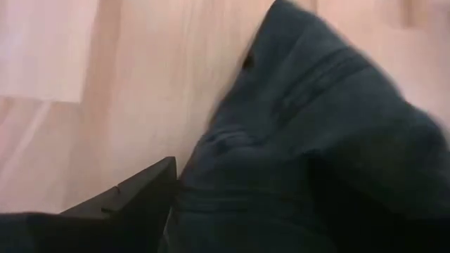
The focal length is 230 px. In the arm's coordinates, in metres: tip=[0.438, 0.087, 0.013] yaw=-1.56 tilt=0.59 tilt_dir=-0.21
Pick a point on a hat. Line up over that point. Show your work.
Hat: pixel (323, 140)
Going straight down, the gripper lands at: (245, 166)
Error right in the image ~ 0.026 m
Error up in the image ~ 0.010 m
Image right, in the arm's axes = (cos(yaw), sin(yaw)) = (cos(-1.56), sin(-1.56)) = (0.011, -1.000)
Image up, in the arm's axes = (-sin(yaw), cos(yaw)) = (1.000, 0.011)
Move = error right * image right + error up * image up = 0.026 * (0.011, -1.000) + 0.010 * (1.000, 0.011) = (0.010, -0.026) m
New position = tip + move = (0.438, 0.087) + (0.010, -0.026) = (0.448, 0.061) m
Distance to move = sqrt(0.010**2 + (-0.026)**2) = 0.028 m
Lined up to begin with (within 0.02 m)? 0.028 >= 0.02, so no
